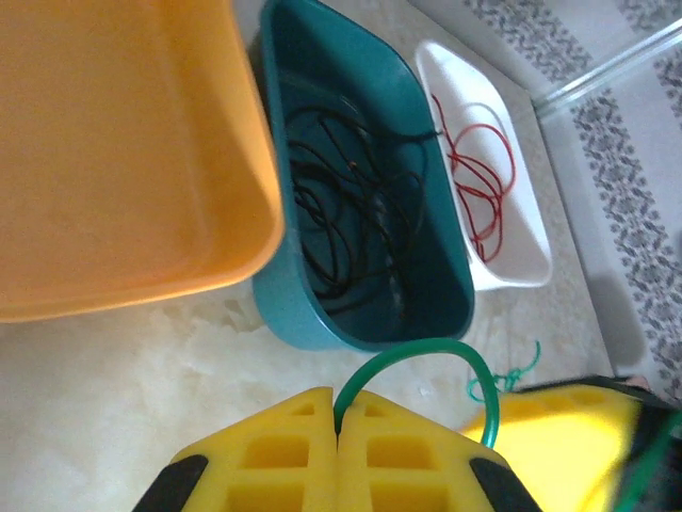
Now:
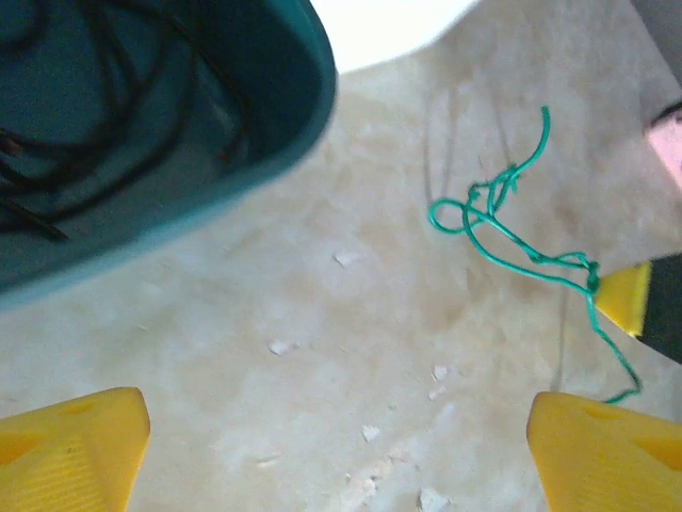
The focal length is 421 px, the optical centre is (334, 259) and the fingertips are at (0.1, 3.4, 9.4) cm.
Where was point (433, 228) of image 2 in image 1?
[467, 394]
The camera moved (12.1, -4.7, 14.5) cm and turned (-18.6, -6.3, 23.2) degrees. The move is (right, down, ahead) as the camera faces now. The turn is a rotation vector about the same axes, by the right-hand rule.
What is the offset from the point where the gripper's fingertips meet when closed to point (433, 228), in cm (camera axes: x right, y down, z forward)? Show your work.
Match in image 1: (467, 394)
Lens distortion: small
With the camera's turn undone = (467, 394) rotated by (18.6, 6.3, -23.2) degrees = (531, 186)
Parallax in x = 531 - 433 = 98 px
Pixels from centre = 531 - 334 = 197 px
Depth = (focal length * move right - pixels from centre * move ahead) / parallax = (421 * 12.1 - 197 * 14.5) / 98 = (5094.1 - 2856.5) / 98 = 2237.6 / 98 = 22.8 cm
Right of the camera = (x - centre x) * depth / focal length = (433 - 334) * 22.8 / 421 = 5.4 cm
Down from the camera = (y - centre y) * depth / focal length = (228 - 259) * 22.8 / 421 = -1.7 cm
From the fingertips = (right, down, depth) - fingertips = (5.4, -1.7, 22.8) - (0.1, 3.4, 9.4) = (5.3, -5.1, 13.4) cm
If I closed now, would that point be between the fingertips? no
